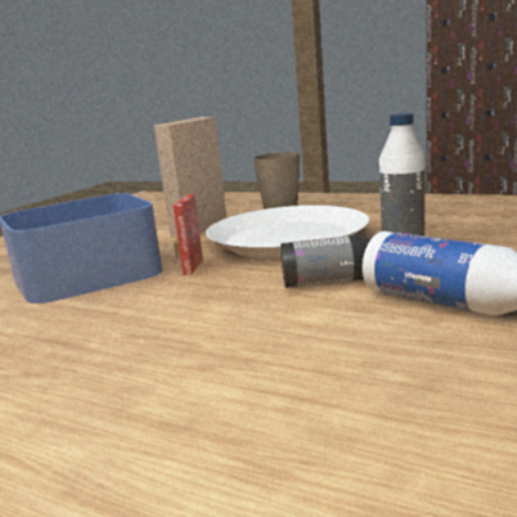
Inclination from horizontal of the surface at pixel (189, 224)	89 deg
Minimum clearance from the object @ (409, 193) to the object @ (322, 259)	0.086 meters
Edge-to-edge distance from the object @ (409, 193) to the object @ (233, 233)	0.025 meters
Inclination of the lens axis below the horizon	17 deg
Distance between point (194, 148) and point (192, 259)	0.260 meters
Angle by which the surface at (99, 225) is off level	90 deg
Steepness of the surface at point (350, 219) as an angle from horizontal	38 deg
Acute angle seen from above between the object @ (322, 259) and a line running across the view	2 deg
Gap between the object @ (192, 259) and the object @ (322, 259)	0.134 meters
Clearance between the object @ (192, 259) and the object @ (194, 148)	0.138 meters
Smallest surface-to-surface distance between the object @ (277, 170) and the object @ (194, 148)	0.058 meters
